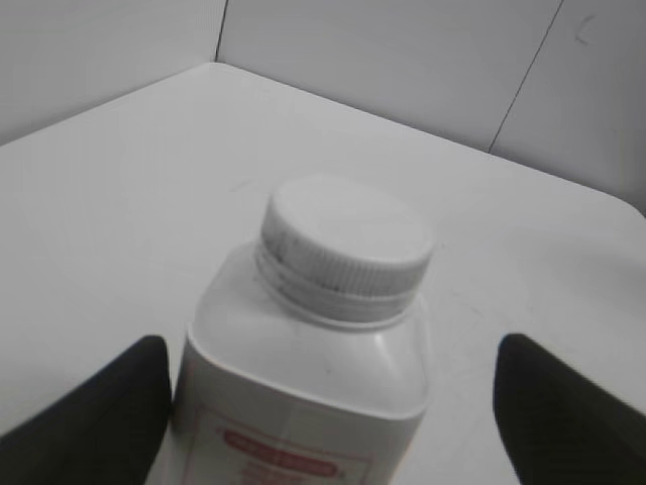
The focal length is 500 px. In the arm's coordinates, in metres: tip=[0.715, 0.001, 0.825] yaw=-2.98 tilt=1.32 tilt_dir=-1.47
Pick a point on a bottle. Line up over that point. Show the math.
Bottle: at (304, 354)
Spot straight below the gripper: (334, 372)
Offset right in the picture ≈ -0.011 m
Offset up in the picture ≈ -0.011 m (measured parallel to the ground, though from here the point appears above the landing spot)
Picture right, in the arm's axes = (cos(yaw), sin(yaw)) = (cos(-2.98), sin(-2.98)) = (-0.987, -0.161)
Picture up, in the arm's axes = (-sin(yaw), cos(yaw)) = (0.161, -0.987)
Move = offset right * picture right + offset up * picture up = -0.011 * (-0.987, -0.161) + (-0.011) * (0.161, -0.987) = (0.009, 0.013) m
New position = tip + move = (0.715, 0.001) + (0.009, 0.013) = (0.724, 0.014) m
Length of the move = sqrt(0.009^2 + 0.013^2) = 0.016 m
Lined up to begin with (within 0.02 m)? 0.016 < 0.02, so yes
